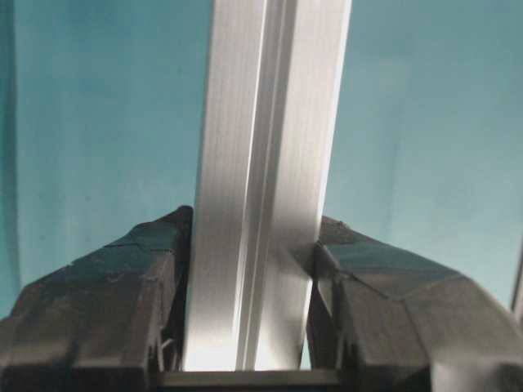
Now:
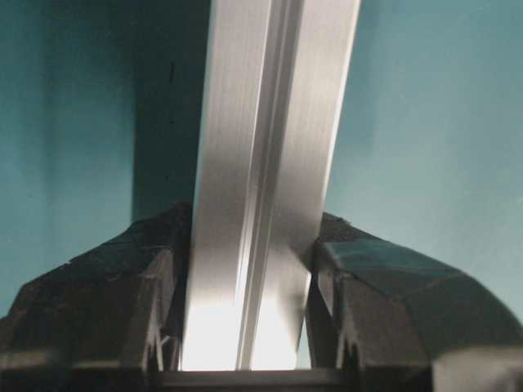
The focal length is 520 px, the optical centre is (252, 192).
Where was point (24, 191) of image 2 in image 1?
[137, 123]
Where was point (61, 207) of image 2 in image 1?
[151, 130]
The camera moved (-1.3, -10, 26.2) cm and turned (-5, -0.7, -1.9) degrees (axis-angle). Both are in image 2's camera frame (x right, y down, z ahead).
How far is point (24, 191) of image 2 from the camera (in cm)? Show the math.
In image 1: (137, 123)
Lens distortion: small
Corrected for the turn = (137, 123) rotated by (5, 0.7, 1.9) degrees = (145, 73)
Shift in x = 145 − 24 = 121 px
Pixels from centre = 145 − 252 = -107 px
Depth = (focal length × move right − pixels from centre × move ahead) / shift = (520 × (-1.3) − (-107) × 26.2) / 121 = (-676 − (-2803.4)) / 121 = 2127.4 / 121 = 17.6 cm
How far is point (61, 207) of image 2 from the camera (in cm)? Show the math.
In image 1: (151, 130)
Lens distortion: small
Corrected for the turn = (151, 130) rotated by (5, 0.7, 1.9) degrees = (159, 80)
Shift in y = 80 − 207 = -127 px
Pixels from centre = 80 − 192 = -112 px
Depth = (focal length × move down − pixels from centre × move ahead) / shift = (520 × (-10) − (-112) × 26.2) / (-127) = (-5200 − (-2934.4)) / (-127) = -2265.6 / (-127) = 17.8 cm
